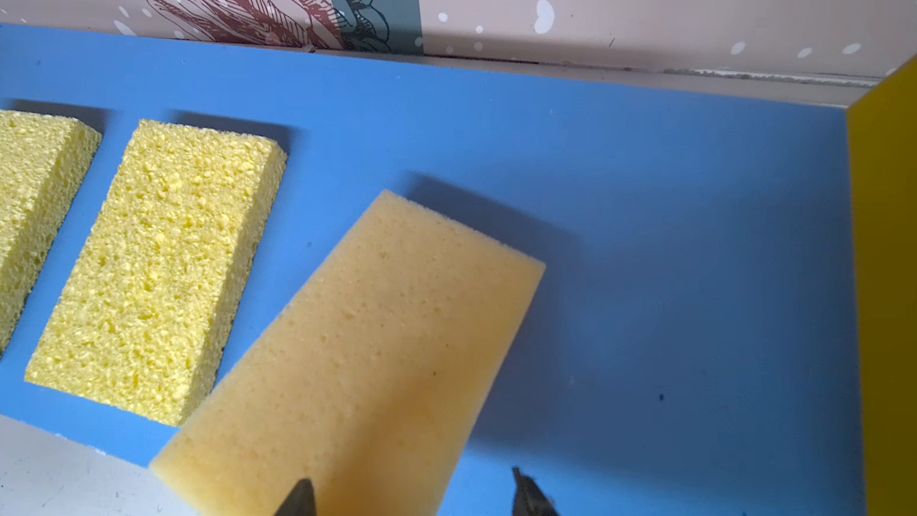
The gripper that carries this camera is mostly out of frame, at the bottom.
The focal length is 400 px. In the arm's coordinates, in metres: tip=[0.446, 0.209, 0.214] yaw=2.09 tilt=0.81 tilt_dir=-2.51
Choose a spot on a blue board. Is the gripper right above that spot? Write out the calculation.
Blue board: at (673, 404)
Spot straight below the gripper: (418, 494)
Error right in the picture ~ 0.087 m
Error up in the picture ~ 0.023 m
Picture right, in the arm's axes = (cos(yaw), sin(yaw)) = (cos(2.09), sin(2.09)) = (-0.496, 0.868)
Picture up, in the arm's axes = (-sin(yaw), cos(yaw)) = (-0.868, -0.496)
Move = error right * picture right + error up * picture up = 0.087 * (-0.496, 0.868) + 0.023 * (-0.868, -0.496) = (-0.063, 0.064) m
New position = tip + move = (0.446, 0.209) + (-0.063, 0.064) = (0.383, 0.273) m
Length of the move = sqrt((-0.063)**2 + 0.064**2) = 0.090 m
Lined up (within 0.02 m)? 0.090 >= 0.02, so no
